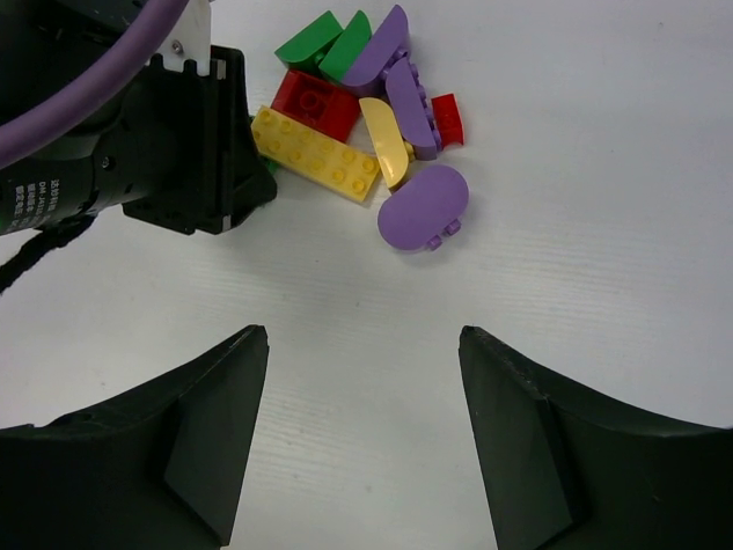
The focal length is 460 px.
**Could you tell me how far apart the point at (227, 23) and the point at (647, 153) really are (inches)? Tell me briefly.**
Looks like 12.6 in.

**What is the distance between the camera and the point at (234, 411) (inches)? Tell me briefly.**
Looks like 4.6 in.

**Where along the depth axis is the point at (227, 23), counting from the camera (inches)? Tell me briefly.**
Maybe 13.9 in.

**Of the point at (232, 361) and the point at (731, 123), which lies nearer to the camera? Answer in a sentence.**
The point at (232, 361) is closer.

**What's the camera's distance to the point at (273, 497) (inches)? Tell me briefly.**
Close to 13.1 in.

